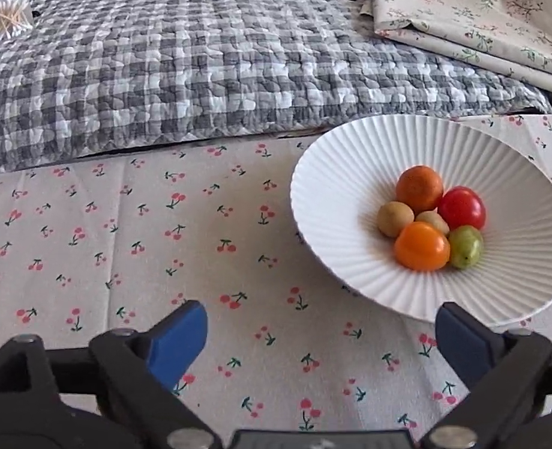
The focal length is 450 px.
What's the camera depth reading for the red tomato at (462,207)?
30.7 cm
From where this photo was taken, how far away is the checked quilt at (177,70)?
41.3 cm
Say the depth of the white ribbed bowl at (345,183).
33.7 cm
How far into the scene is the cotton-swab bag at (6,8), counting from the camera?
47.2 cm
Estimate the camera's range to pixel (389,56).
44.2 cm
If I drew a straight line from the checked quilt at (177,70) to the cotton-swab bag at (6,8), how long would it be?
31.0 cm
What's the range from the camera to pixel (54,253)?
32.4 cm
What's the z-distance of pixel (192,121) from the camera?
40.5 cm
